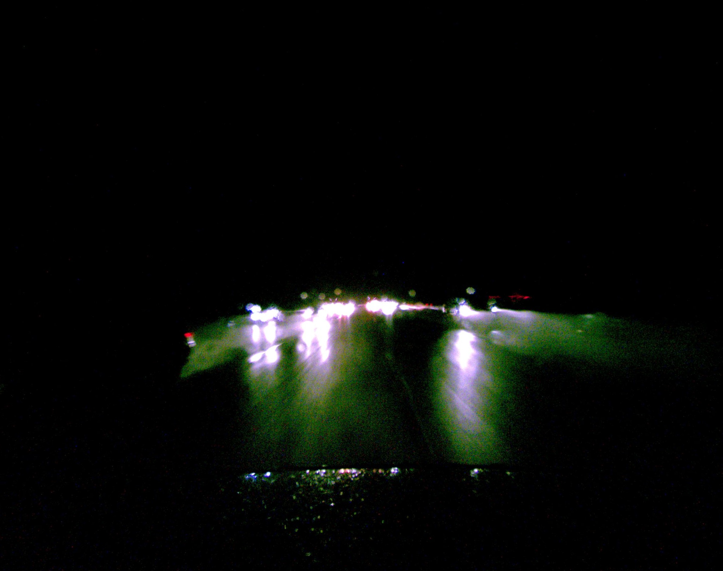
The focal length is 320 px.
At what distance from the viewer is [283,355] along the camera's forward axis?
10.3 metres

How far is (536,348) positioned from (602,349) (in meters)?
1.71

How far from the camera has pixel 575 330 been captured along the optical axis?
14.4 metres

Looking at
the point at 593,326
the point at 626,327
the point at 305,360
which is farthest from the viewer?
the point at 593,326

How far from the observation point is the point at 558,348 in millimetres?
10117

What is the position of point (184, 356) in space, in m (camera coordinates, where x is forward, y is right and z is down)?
(6.78, -3.91, 1.53)

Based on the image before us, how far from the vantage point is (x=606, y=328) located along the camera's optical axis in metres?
12.8

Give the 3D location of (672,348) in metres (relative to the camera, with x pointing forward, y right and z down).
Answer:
(9.58, 9.13, 1.85)

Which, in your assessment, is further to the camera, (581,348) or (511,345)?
(511,345)

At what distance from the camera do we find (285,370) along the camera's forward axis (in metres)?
8.00

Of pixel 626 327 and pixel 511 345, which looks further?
pixel 626 327

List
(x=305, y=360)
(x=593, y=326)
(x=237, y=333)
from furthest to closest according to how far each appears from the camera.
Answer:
1. (x=237, y=333)
2. (x=593, y=326)
3. (x=305, y=360)

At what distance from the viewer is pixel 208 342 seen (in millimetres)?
14480

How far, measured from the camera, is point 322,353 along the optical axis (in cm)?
1058

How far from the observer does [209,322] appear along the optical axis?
3104cm

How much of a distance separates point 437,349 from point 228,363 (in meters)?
6.48

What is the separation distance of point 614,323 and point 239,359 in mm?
13786

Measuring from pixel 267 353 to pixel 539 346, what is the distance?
29.8 ft

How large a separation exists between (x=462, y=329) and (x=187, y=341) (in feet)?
44.8

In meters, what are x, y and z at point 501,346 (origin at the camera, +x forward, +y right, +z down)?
(10.88, 4.68, 2.04)

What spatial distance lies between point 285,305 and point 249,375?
6754cm

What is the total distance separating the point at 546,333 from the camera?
14246 mm

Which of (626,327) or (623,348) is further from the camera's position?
(626,327)
